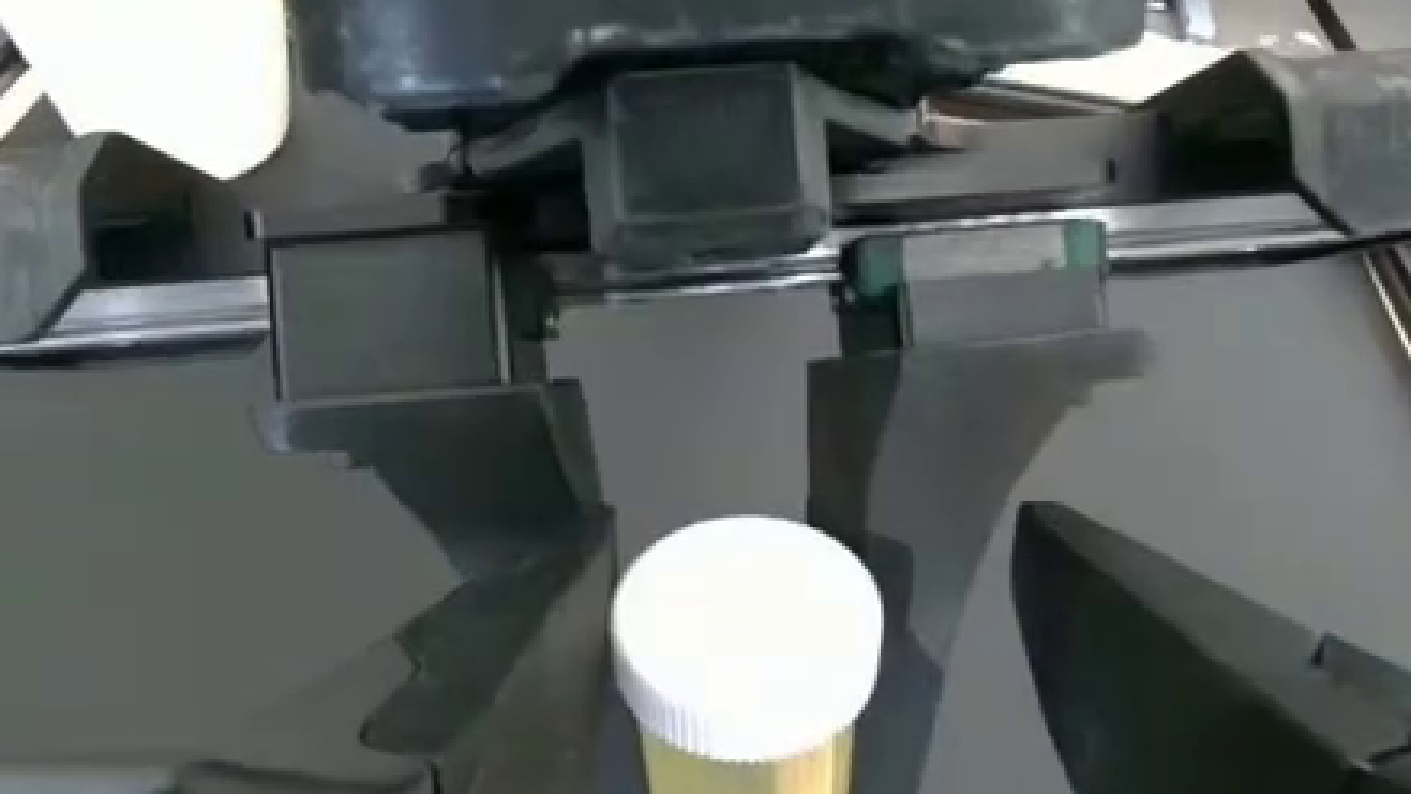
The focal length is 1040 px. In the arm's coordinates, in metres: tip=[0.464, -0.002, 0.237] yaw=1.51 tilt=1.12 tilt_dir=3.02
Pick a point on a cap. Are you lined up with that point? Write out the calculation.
Cap: pixel (747, 625)
Going straight down, the gripper lands at: (811, 541)
Offset right in the image ≈ -0.007 m
Offset up in the image ≈ -0.010 m
Image right, in the arm's axes = (cos(yaw), sin(yaw)) = (cos(1.51), sin(1.51)) = (0.061, 0.998)
Image up, in the arm's axes = (-sin(yaw), cos(yaw)) = (-0.998, 0.061)
Move = offset right × image right + offset up × image up = -0.007 × (0.061, 0.998) + (-0.010) × (-0.998, 0.061) = (0.010, -0.008) m
Target = tip + move = (0.464, -0.002) + (0.010, -0.008) = (0.474, -0.010) m
Length of the move = √(0.010² + (-0.008)²) = 0.013 m
Lined up (within 0.02 m)? 0.013 < 0.02, so yes
